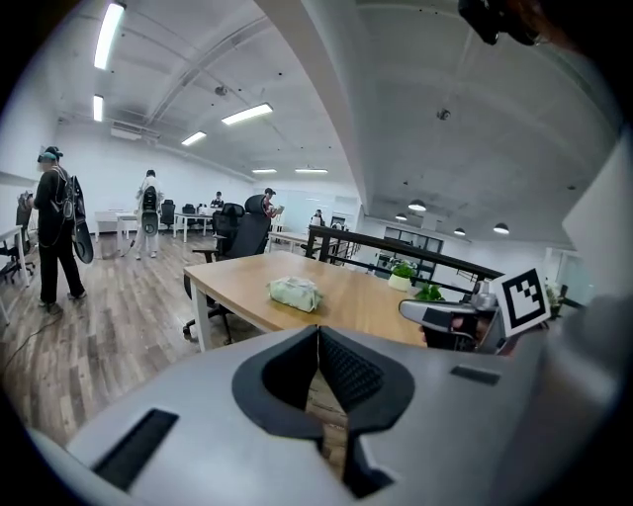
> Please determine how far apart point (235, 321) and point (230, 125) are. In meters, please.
4.878 m
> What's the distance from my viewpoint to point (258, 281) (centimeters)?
59.0 cm
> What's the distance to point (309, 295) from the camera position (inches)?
17.1 in
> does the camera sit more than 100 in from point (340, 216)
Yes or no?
yes
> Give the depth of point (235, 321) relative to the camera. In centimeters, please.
128.6 cm
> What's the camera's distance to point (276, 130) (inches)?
134.8 in
